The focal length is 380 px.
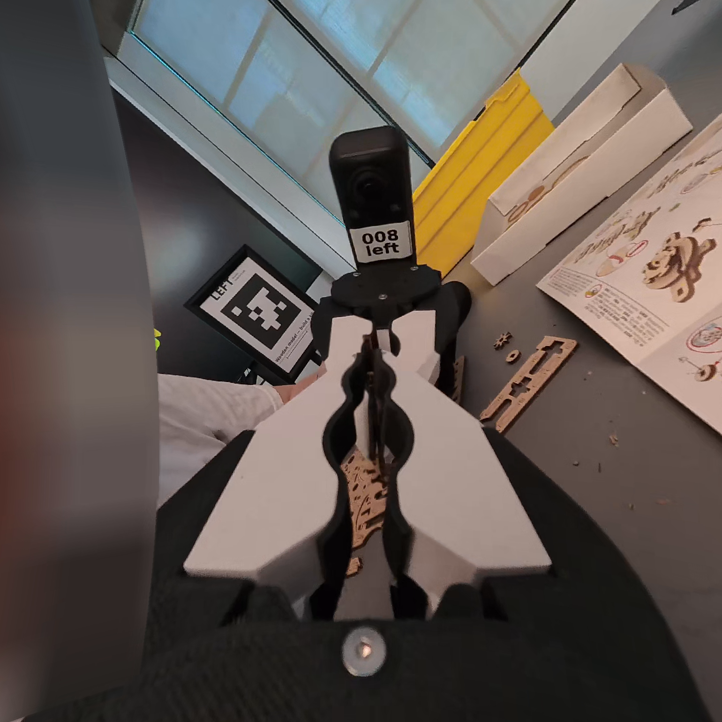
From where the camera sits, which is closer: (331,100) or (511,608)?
(511,608)

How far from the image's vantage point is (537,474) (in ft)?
0.26

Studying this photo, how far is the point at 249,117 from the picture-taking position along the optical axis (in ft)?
9.21

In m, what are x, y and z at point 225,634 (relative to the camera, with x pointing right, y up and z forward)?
(-0.019, -0.038, 0.049)

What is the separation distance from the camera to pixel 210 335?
1697 millimetres

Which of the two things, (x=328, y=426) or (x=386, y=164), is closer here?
(x=328, y=426)

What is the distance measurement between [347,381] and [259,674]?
0.08 m

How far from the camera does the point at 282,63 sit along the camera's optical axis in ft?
8.66

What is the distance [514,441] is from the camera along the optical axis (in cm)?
19.5

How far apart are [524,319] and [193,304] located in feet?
2.71

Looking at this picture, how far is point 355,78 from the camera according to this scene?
8.577ft

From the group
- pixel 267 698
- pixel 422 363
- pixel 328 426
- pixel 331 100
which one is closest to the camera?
pixel 267 698

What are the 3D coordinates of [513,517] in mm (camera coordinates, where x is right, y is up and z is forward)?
(29, -31, 70)

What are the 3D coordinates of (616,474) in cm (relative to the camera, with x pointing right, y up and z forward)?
(9.6, -4.3, 13.7)

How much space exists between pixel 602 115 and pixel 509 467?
0.48 m

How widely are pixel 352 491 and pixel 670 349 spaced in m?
0.24

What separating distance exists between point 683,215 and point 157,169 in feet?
5.57

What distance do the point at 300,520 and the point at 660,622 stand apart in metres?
0.06

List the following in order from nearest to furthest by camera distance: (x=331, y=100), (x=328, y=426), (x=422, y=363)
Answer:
(x=328, y=426), (x=422, y=363), (x=331, y=100)

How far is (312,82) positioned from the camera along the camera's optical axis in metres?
2.66

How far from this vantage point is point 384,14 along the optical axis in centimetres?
245.8

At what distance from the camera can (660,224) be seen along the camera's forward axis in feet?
0.62

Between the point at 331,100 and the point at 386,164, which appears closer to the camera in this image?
the point at 386,164
